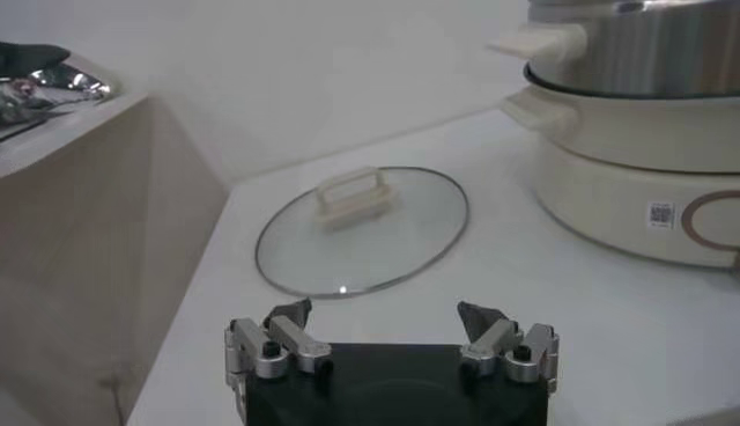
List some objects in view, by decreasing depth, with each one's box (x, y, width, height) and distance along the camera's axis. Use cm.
- shiny metal object: [0, 43, 117, 97], 54.7 cm
- glass lid: [254, 167, 215, 131], 47.7 cm
- white electric cooker: [491, 0, 249, 267], 26.4 cm
- shiny metal object: [526, 0, 214, 98], 24.3 cm

